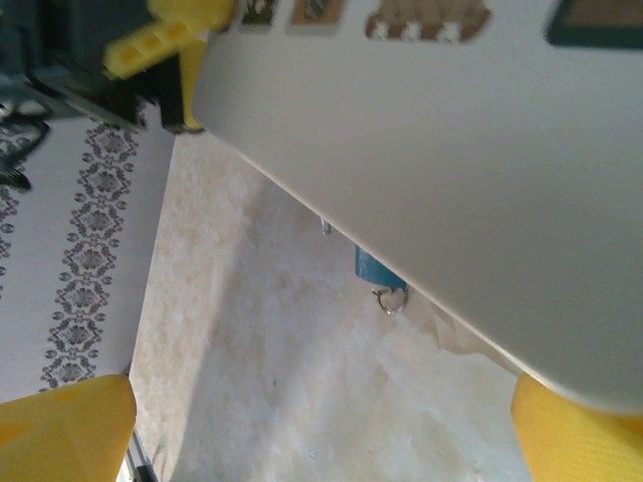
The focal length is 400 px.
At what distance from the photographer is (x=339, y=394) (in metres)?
0.21

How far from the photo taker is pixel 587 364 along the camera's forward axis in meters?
0.05

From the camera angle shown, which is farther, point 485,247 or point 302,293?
point 302,293

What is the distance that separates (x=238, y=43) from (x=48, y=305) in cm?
56.7

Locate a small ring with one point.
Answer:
[391, 299]

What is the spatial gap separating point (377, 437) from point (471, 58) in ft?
0.56

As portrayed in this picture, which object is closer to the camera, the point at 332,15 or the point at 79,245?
the point at 332,15

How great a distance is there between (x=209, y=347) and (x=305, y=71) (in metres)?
0.30

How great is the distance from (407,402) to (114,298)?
0.57m

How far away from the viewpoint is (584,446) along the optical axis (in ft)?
0.23

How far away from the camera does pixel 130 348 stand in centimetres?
64.4

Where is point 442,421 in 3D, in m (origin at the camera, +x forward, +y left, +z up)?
(0.163, -0.050, -0.073)

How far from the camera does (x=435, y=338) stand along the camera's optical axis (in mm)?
171

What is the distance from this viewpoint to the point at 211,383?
1.138 ft

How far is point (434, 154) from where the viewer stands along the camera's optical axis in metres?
0.08

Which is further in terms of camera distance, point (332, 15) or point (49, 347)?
point (49, 347)

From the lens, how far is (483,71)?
0.230 feet

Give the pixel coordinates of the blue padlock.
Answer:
[377,267]

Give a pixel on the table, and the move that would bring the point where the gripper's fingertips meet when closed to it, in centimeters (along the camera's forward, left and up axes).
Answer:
[302,403], offset (14.6, 1.2, -6.0)

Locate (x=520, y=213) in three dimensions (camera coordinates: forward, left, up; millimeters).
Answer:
(61, -31, 5)
